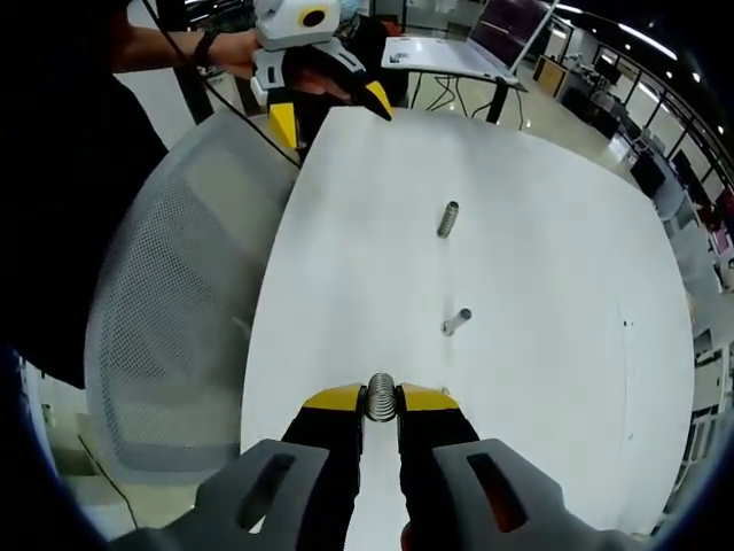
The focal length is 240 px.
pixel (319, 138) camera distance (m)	0.398
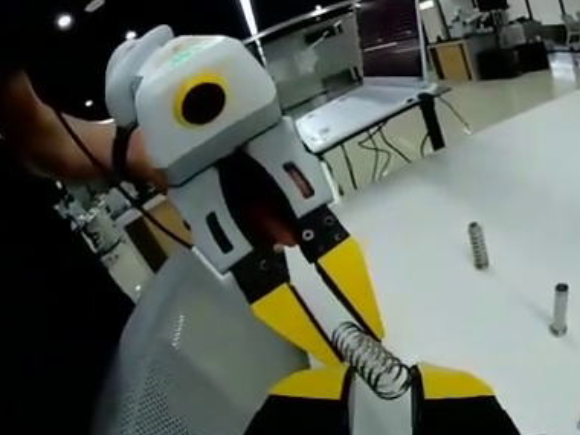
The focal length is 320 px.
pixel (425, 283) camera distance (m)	0.338
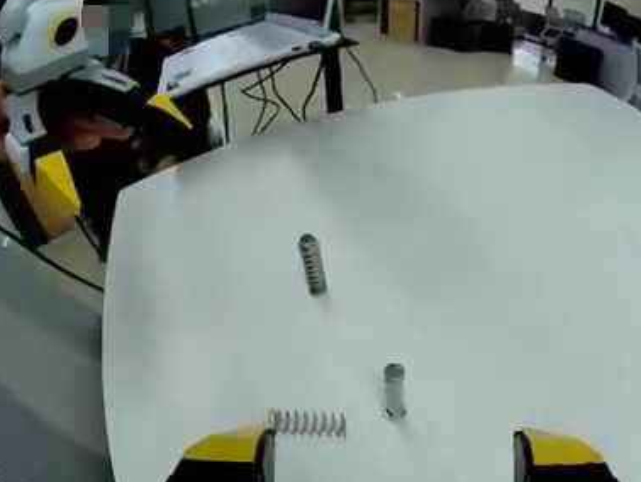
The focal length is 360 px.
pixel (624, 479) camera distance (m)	0.134
